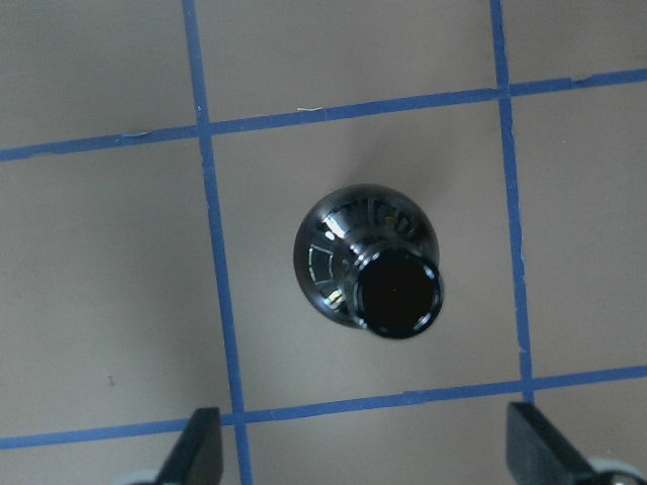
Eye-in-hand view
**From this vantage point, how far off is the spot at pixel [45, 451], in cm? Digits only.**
39

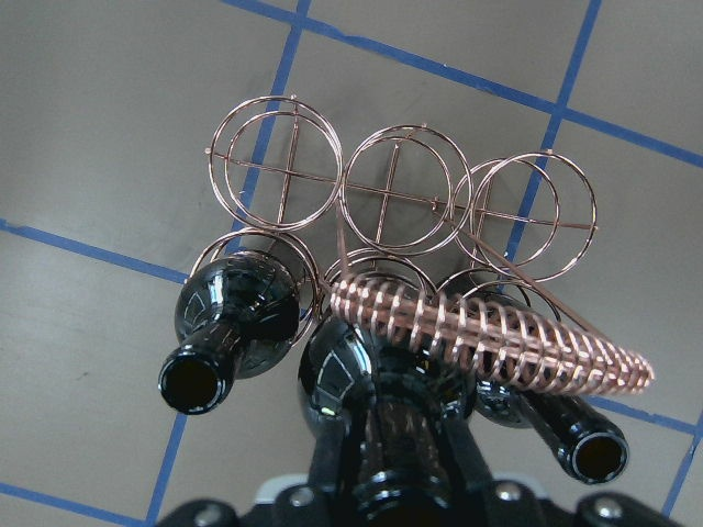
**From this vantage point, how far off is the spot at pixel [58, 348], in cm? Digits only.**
45

